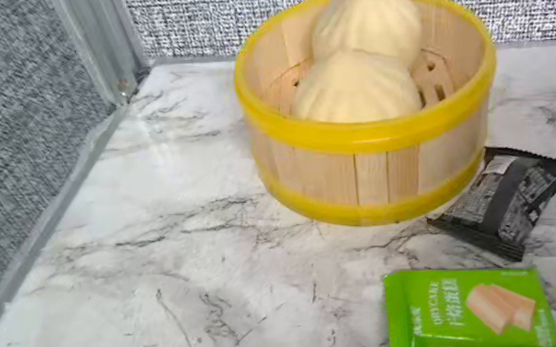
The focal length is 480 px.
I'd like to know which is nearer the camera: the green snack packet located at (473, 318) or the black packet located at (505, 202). green snack packet
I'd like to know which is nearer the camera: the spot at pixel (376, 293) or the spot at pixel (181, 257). spot at pixel (376, 293)
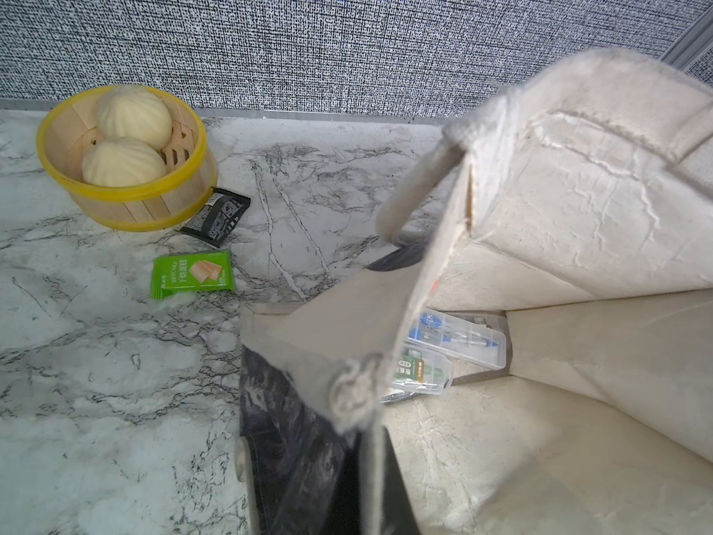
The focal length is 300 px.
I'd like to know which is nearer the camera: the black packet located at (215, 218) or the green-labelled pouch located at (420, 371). green-labelled pouch
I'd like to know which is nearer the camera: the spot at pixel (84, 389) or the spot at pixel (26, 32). spot at pixel (84, 389)
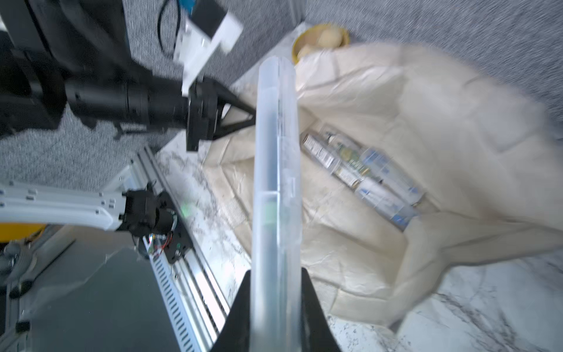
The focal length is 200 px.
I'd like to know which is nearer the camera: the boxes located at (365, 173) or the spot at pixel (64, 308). boxes located at (365, 173)
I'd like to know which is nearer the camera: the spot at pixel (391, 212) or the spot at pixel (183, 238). spot at pixel (391, 212)
